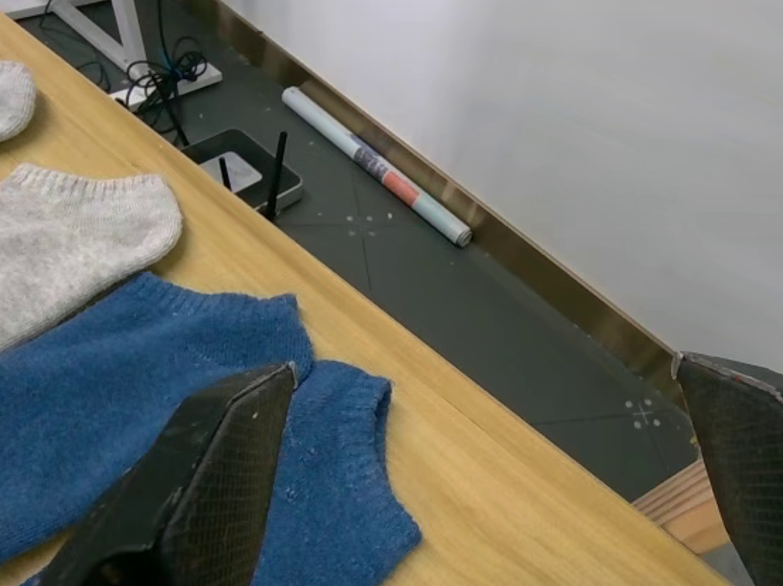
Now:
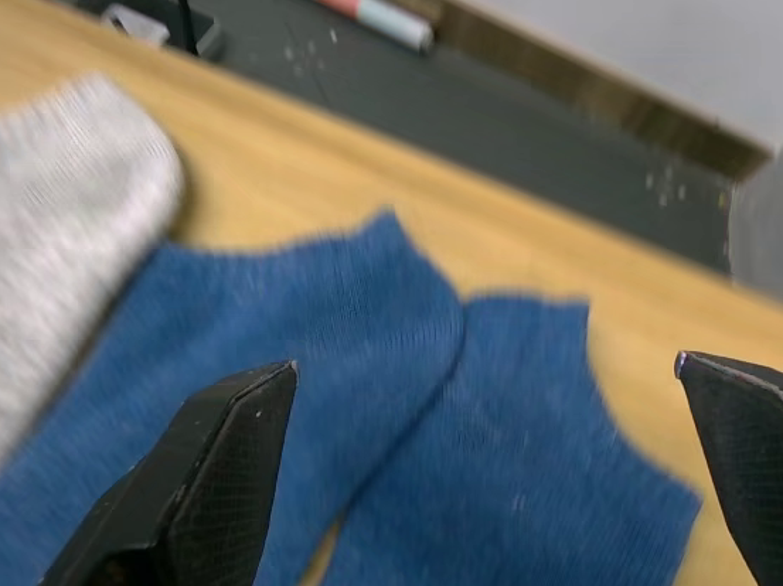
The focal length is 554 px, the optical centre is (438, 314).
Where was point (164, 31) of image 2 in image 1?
[260, 177]
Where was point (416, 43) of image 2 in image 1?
[455, 238]
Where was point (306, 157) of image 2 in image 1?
[261, 253]
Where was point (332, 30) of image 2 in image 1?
[390, 212]
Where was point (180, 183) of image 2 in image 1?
[174, 244]
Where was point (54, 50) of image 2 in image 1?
[144, 157]
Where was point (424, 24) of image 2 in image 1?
[465, 227]
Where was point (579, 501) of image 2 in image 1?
[333, 506]
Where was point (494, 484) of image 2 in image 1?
[279, 474]
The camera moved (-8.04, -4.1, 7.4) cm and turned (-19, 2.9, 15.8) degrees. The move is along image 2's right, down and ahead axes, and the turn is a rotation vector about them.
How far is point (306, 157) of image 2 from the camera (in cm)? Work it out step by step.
Same point in image 1: (261, 253)
Lens distortion: small
Without the rotation = (261, 253) rotated by (19, -2.9, -15.8) degrees = (176, 115)
Disparity in x = 176 - 306 = -130 px
Pixels from centre = 176 - 438 = -262 px
Depth = (focal length * move right - pixels from centre * move ahead) / disparity = (554 * (-8.04) - (-262) * 7.4) / (-130) = (-4454.16 - (-1938.8)) / (-130) = -2515.36 / (-130) = 19.3 cm
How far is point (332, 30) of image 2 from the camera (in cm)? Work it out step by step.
Same point in image 1: (390, 212)
Lens distortion: small
Without the rotation = (390, 212) rotated by (19, -2.9, -15.8) degrees = (297, 27)
Disparity in x = 297 - 332 = -35 px
Pixels from centre = 297 - 438 = -141 px
Depth = (focal length * move right - pixels from centre * move ahead) / disparity = (554 * (-8.04) - (-141) * 7.4) / (-35) = (-4454.16 - (-1043.4)) / (-35) = -3410.76 / (-35) = 97.5 cm
